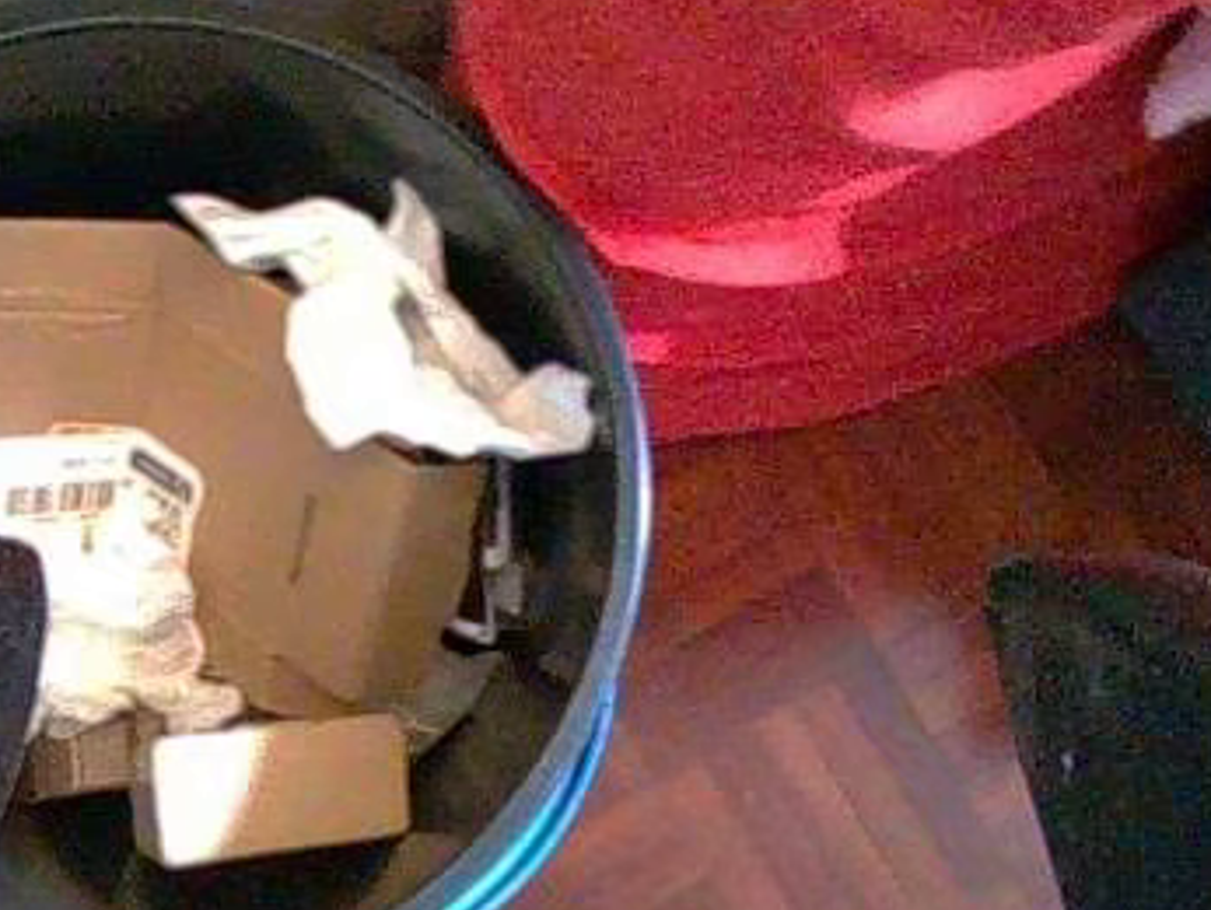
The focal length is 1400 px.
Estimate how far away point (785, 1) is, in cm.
28.6
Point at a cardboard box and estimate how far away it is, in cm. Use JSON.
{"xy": [236, 792], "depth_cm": 44.9}
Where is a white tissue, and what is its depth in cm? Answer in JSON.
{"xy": [390, 355], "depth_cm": 43.2}
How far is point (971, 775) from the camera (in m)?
0.686
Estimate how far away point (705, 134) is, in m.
0.350
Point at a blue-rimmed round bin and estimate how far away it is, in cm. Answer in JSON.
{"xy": [71, 99], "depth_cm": 44.8}
